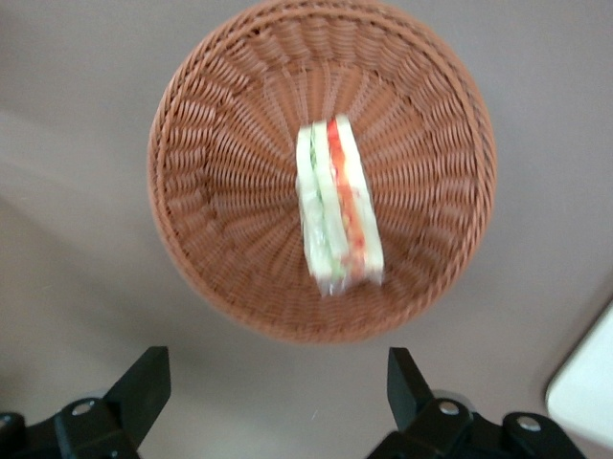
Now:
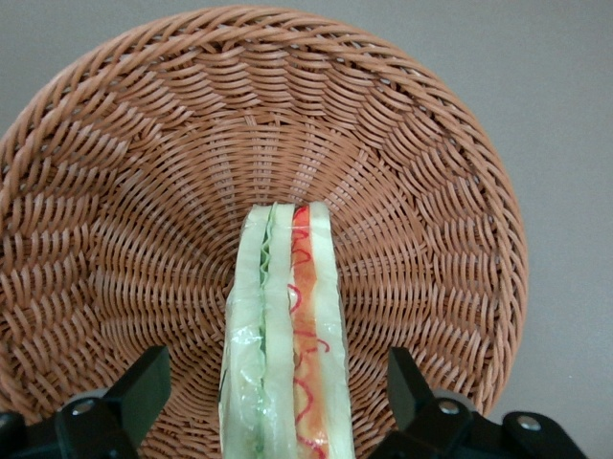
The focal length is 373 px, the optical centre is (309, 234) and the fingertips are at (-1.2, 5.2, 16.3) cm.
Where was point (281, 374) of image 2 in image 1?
[332, 208]
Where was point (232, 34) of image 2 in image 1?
[263, 21]
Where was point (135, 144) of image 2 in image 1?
[219, 109]
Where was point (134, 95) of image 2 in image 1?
[214, 76]
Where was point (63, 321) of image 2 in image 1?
[202, 231]
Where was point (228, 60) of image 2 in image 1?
[264, 38]
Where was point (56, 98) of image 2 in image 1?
[175, 88]
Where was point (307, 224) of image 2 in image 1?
[336, 130]
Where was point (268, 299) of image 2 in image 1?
[319, 176]
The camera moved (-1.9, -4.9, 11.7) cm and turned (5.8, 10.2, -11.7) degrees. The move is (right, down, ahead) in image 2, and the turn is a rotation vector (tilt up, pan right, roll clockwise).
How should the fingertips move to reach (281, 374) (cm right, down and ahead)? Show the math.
Same point in image 1: (332, 208)
Lens distortion: small
Without the rotation = (332, 208) rotated by (-5.8, -10.2, 11.7) degrees = (267, 244)
Disparity in y = 244 − 374 = -130 px
Pixels from centre = 244 − 234 = 10 px
Depth = (focal length × move down − pixels from centre × move ahead) / disparity = (373 × (-4.9) − 10 × 11.7) / (-130) = (-1827.7 − 117) / (-130) = -1944.7 / (-130) = 15.0 cm
Right of the camera = (x − centre x) × depth / focal length = (281 − 309) × 15.0 / 373 = -1.1 cm
Down from the camera = (y − centre y) × depth / focal length = (374 − 234) × 15.0 / 373 = 5.6 cm
From the fingertips = (right, down, depth) − fingertips = (-1.1, 5.6, 15.0) − (-1.2, 5.2, 16.3) = (0.1, 0.4, -1.3) cm
Is that point where the fingertips would close? yes
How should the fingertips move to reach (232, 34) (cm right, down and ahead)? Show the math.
Same point in image 1: (263, 21)
Lens distortion: small
Without the rotation = (263, 21) rotated by (-5.8, -10.2, 11.7) degrees = (238, 52)
Disparity in y = 52 − 34 = 18 px
Pixels from centre = 52 − 234 = -182 px
Depth = (focal length × move down − pixels from centre × move ahead) / disparity = (373 × (-4.9) − (-182) × 11.7) / 18 = (-1827.7 − (-2129.4)) / 18 = 301.7 / 18 = 16.8 cm
Right of the camera = (x − centre x) × depth / focal length = (232 − 309) × 16.8 / 373 = -3.5 cm
Down from the camera = (y − centre y) × depth / focal length = (34 − 234) × 16.8 / 373 = -9.0 cm
From the fingertips = (right, down, depth) − fingertips = (-3.5, -9.0, 16.8) − (-1.2, 5.2, 16.3) = (-2.3, -14.2, 0.5) cm
Is that point where the fingertips would close? no
